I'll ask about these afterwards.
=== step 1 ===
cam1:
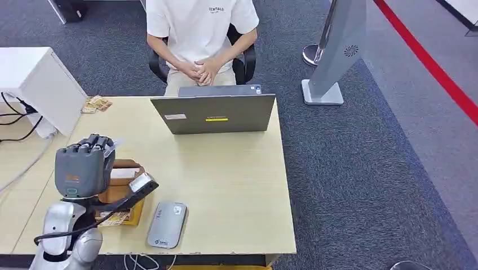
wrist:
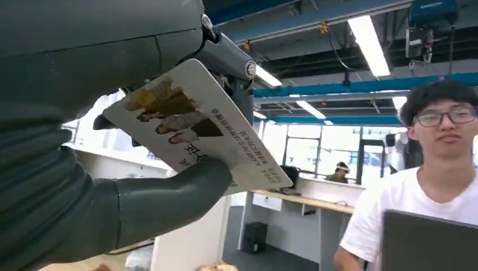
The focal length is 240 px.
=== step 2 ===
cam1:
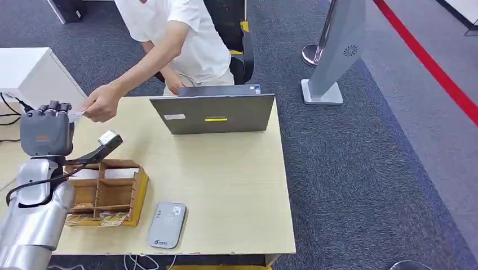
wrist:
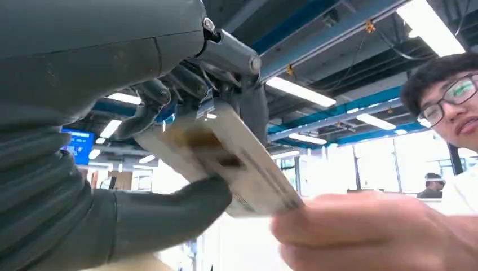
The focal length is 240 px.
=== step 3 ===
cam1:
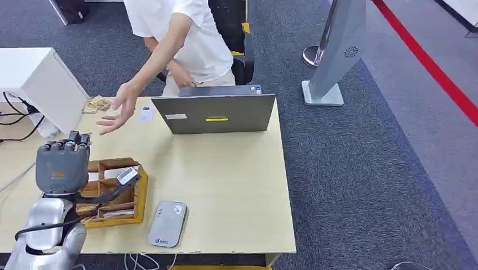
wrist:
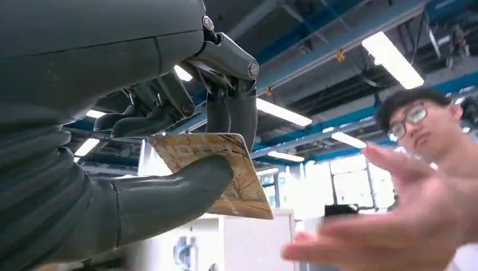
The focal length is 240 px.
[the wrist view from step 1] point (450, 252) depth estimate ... 7.3 inches.
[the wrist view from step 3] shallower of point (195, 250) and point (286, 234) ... Point (286, 234).
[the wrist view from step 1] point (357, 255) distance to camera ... 28.7 inches.
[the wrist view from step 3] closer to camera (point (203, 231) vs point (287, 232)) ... Point (287, 232).
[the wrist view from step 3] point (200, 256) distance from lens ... 29.5 inches.
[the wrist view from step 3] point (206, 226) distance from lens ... 29.3 inches.
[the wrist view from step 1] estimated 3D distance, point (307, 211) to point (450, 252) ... 86.3 inches.
